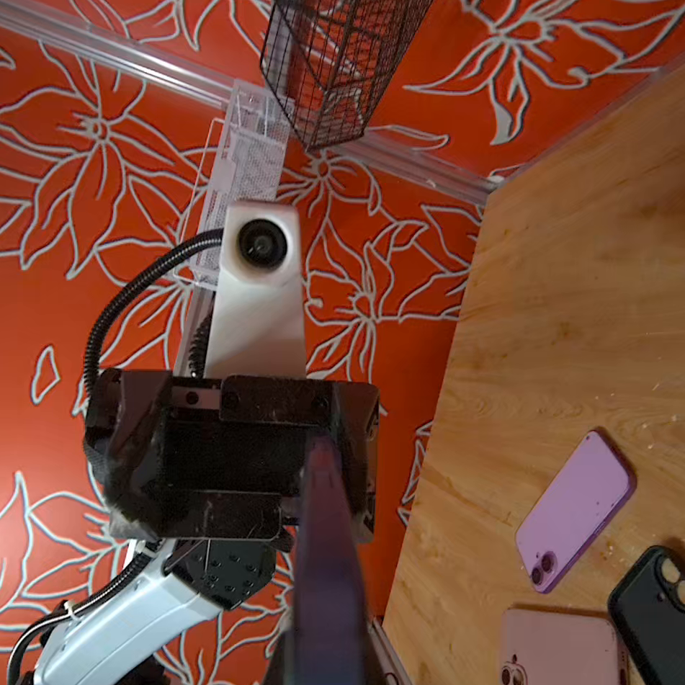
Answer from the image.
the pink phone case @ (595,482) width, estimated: 6 centimeters.
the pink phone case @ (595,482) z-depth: 43 centimeters.
